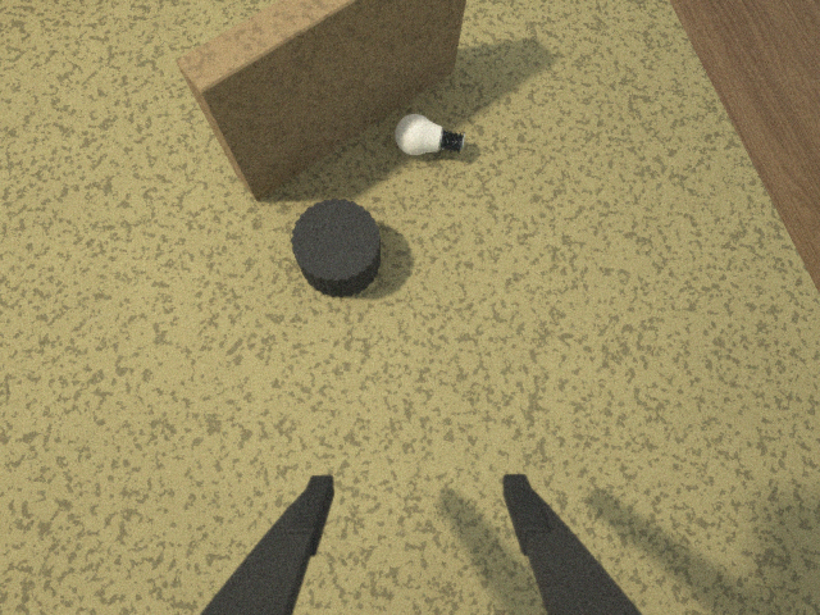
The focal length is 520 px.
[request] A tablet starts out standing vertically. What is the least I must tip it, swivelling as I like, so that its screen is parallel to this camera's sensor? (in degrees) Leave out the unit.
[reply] 74
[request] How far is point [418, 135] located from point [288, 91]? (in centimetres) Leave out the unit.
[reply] 7
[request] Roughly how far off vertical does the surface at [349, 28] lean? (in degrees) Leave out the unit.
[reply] 0
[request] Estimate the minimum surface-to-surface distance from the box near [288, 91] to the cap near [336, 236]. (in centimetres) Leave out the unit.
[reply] 3
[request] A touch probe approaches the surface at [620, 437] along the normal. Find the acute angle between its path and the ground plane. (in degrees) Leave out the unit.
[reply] 90
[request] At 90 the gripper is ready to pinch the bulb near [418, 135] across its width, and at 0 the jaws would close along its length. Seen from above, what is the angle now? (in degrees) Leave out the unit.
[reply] 10
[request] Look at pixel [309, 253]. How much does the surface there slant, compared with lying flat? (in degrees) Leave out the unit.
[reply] 0
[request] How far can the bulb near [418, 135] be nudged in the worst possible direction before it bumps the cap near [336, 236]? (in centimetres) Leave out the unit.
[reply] 4
